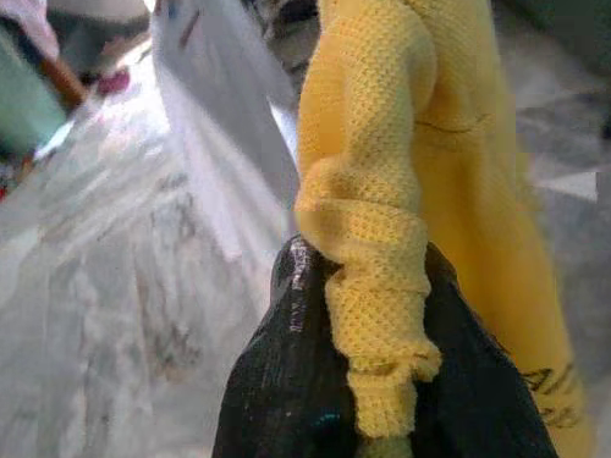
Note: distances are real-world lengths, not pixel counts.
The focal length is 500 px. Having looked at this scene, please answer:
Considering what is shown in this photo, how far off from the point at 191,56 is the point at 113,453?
0.856 metres

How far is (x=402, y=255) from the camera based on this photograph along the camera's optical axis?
0.063 meters

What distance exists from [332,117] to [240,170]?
68.0 cm

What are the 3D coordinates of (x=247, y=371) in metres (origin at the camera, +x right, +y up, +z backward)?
(-0.008, -0.019, -0.065)

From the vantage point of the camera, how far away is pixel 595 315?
93.4 cm

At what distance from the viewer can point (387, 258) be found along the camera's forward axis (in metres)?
0.062

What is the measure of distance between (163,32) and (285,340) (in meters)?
0.734

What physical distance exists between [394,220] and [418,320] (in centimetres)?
1.3

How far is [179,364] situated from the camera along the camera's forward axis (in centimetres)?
117.7

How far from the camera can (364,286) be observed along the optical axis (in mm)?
62

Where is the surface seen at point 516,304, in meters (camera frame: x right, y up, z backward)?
(0.052, -0.019, -0.118)

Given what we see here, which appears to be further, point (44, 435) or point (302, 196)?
point (44, 435)

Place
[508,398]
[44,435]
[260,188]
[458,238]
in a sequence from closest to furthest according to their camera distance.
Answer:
1. [508,398]
2. [458,238]
3. [260,188]
4. [44,435]

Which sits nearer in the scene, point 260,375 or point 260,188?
point 260,375

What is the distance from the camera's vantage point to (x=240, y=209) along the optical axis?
75.8cm

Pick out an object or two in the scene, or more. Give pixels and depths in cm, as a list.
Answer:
- yellow cloth (376, 181): 6.6 cm

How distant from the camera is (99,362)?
127.4 cm

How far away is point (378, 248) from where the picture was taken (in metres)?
0.063
